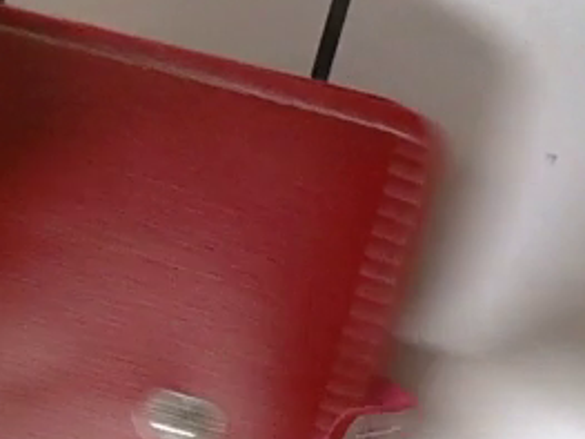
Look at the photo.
Work out how far the spot at pixel 107,362 is from the camera's viewpoint. I need it in millimeters. Roughly is fine.
Answer: ~131 millimeters
Would the spot at pixel 557,326 be more than 50 millimeters from the camera in this shot?
Answer: yes
Estimate the camera's range to the spot at pixel 87,408. I need it in millimeters. Roughly is fine.
Answer: ~133 millimeters
Distance of the spot at pixel 87,408 relative to the spot at pixel 557,326 (millimeters)? Roughly is fine.
Answer: ~70 millimeters
distance camera the spot at pixel 283,379
I need it in millimeters. Roughly is fine.
Answer: ~127 millimeters
How far away does the spot at pixel 539,5 sit from the point where this was shot (millimeters)? Roughly is fine.
Answer: ~128 millimeters
what is distance of the spot at pixel 452,420 to the camera
I need it in millimeters. Roughly is fine.
Answer: ~134 millimeters
